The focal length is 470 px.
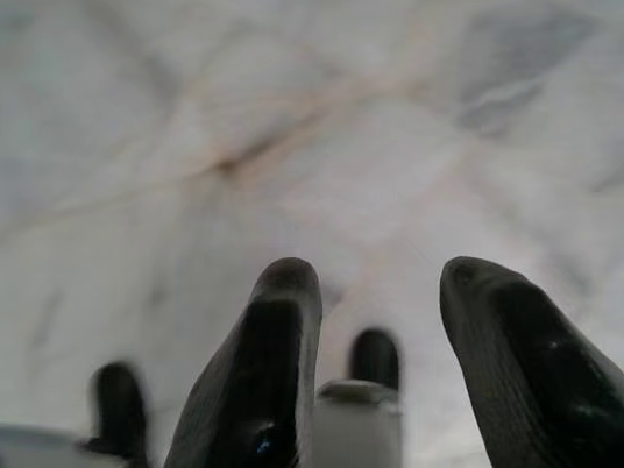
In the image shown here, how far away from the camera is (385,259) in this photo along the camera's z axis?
0.650m

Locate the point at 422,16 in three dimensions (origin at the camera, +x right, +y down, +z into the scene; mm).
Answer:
(178, -350, 758)

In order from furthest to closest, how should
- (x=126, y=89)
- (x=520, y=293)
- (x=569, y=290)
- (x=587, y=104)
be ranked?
1. (x=126, y=89)
2. (x=587, y=104)
3. (x=569, y=290)
4. (x=520, y=293)

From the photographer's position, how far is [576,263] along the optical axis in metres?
0.619

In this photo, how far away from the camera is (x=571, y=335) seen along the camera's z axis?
0.216 feet

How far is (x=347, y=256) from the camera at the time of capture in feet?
2.164

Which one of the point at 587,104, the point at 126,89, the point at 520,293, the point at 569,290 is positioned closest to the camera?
the point at 520,293

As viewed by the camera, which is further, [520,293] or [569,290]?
[569,290]

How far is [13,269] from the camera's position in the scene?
2.588 feet

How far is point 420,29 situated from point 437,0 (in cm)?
6.0

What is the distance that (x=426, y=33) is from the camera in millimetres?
750

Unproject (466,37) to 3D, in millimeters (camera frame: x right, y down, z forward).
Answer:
(244, -310, 739)

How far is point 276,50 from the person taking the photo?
78.0 centimetres

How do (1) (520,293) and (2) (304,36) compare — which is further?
(2) (304,36)

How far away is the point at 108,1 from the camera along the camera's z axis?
0.846 m

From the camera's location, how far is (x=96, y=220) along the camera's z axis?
0.778 meters

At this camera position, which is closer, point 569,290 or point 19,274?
point 569,290

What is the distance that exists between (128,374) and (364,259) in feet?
1.086

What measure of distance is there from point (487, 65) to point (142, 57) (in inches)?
22.32

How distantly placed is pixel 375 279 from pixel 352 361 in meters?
0.114

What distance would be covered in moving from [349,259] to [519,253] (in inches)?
9.11

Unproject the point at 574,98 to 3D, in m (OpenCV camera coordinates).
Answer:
(0.402, -0.208, 0.706)

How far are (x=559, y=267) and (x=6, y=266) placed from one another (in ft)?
2.796
